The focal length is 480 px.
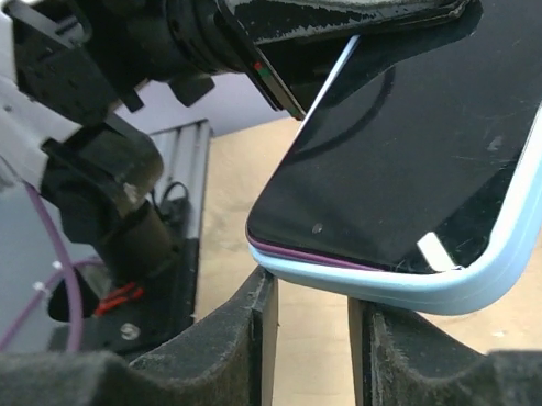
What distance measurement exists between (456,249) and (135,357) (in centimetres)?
34.8

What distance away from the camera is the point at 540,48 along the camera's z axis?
0.102 m

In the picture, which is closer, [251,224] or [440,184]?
[440,184]

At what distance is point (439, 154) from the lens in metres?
0.101

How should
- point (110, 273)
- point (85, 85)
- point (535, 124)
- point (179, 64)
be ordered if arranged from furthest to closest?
point (110, 273)
point (85, 85)
point (179, 64)
point (535, 124)

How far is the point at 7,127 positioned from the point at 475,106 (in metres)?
0.351

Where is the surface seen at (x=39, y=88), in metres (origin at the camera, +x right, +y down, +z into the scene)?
(-0.140, -0.070, 0.308)

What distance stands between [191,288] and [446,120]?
35.4 centimetres

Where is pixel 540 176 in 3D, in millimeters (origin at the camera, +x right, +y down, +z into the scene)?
(50, -5, 85)

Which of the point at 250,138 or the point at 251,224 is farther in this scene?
the point at 250,138

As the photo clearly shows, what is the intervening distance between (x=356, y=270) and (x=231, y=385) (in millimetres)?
39

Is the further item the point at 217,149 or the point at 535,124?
the point at 217,149

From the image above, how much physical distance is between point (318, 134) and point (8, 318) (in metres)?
0.448

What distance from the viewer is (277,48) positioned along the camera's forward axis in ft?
0.582

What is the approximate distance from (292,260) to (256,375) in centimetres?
2.9

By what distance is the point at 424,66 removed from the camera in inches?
4.85

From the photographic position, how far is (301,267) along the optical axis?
0.108m

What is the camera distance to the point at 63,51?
11.00 inches

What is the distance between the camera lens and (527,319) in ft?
1.016

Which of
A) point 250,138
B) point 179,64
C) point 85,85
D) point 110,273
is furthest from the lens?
point 250,138

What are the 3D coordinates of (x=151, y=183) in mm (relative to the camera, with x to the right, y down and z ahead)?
(-96, -15, 403)

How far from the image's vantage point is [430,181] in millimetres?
99

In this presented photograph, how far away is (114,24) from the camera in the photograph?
272 mm
